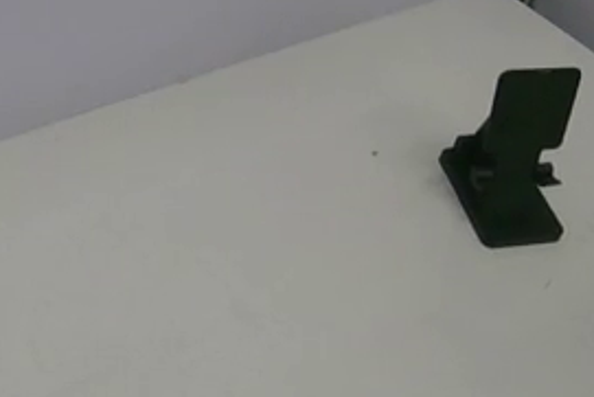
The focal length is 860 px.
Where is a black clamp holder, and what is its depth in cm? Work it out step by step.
Pixel: (496, 169)
Endpoints: (495, 247), (516, 70)
Apparent size = sqrt((516 - 495)^2 + (247 - 70)^2) = 178 px
Real size: about 13.5 cm
Depth = focal length * real size / apparent size = 860 * 13.5 / 178 = 65.2 cm
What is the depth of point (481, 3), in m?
0.906
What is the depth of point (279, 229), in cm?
67.9
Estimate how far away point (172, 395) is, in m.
0.577
